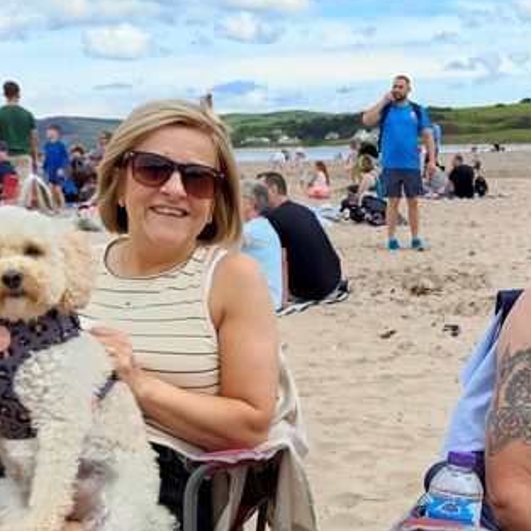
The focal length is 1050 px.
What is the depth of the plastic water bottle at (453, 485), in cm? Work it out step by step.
Edges: (453, 451), (453, 524)
Physical span ≈ 15.9 cm
Apparent span = 524 - 451 = 73 px
Depth = focal length · physical span / apparent span = 1050 · 15.9 / 73 = 228.7 cm
